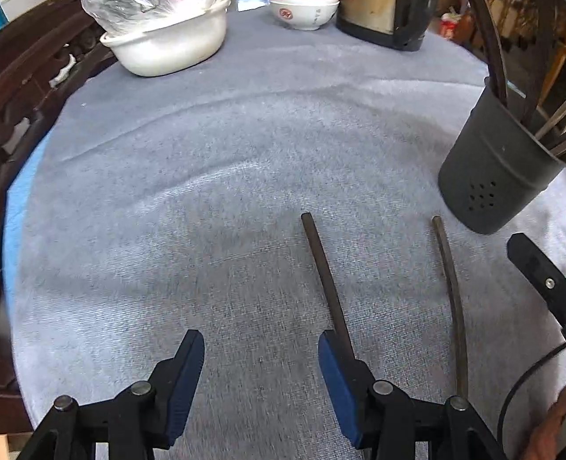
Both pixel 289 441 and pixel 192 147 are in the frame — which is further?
pixel 192 147

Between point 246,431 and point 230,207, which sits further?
point 230,207

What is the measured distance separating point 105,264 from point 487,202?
0.277 meters

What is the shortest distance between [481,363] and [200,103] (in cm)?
33.0

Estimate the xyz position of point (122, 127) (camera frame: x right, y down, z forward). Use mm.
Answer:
(-169, -119, 243)

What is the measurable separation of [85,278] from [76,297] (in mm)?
16

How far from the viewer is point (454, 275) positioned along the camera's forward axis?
0.521 feet

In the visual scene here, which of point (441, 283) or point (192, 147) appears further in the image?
point (192, 147)

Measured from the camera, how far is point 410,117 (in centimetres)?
24.2

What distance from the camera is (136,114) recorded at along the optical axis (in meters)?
0.253

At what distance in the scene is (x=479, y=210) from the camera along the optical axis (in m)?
0.162

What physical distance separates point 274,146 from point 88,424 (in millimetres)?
213

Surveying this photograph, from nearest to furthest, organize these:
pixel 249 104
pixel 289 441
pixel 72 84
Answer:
pixel 289 441 < pixel 249 104 < pixel 72 84

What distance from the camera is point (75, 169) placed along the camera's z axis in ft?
0.708

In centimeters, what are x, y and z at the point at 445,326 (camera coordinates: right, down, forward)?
(10.6, 5.7, 14.3)

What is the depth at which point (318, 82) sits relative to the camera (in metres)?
0.267

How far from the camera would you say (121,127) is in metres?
0.243

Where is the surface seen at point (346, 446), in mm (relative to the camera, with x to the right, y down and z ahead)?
(38, 115, 110)

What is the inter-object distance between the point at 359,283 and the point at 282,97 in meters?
0.195

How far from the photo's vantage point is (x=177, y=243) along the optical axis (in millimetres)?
172

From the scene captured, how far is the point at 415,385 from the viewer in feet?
0.417

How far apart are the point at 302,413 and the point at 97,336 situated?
0.453 feet

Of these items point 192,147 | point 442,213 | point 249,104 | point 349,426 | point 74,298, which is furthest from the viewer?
point 249,104
